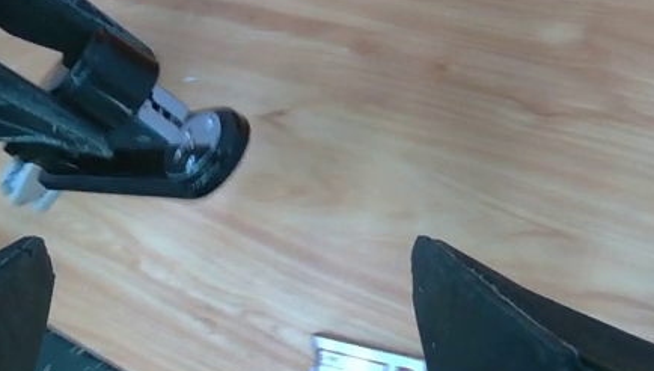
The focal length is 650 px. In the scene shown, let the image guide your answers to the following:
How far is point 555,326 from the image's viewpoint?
3.69 inches

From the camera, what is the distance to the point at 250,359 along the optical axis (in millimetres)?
417

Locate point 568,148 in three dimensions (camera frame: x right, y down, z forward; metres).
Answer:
(0.129, -0.020, 0.372)

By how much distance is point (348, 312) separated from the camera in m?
0.400

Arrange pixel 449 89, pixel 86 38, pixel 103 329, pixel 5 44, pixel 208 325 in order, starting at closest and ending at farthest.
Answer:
pixel 86 38 < pixel 449 89 < pixel 208 325 < pixel 103 329 < pixel 5 44

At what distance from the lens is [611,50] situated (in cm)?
37.0

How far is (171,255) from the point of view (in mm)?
446

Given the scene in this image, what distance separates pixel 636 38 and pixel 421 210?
0.145m

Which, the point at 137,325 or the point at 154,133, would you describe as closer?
the point at 154,133

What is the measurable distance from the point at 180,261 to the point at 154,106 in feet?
0.806

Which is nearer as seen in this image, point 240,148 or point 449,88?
point 240,148

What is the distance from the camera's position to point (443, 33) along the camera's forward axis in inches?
15.77

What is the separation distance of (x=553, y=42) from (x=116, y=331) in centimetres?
34.1

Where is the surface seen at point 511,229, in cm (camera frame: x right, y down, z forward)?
(10.0, 2.4, 37.7)

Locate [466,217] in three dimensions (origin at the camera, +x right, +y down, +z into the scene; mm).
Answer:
(77, 18, 384)

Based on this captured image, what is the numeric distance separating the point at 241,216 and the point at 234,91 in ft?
0.286

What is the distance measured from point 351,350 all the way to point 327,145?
0.126 m

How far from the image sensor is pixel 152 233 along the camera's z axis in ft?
1.482

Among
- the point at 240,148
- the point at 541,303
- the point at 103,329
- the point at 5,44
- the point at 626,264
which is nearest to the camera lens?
the point at 541,303

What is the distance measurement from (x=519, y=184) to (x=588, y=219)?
1.52 inches

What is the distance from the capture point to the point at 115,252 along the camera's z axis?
0.461m

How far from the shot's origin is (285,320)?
41.2 cm

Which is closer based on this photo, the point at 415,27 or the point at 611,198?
the point at 611,198
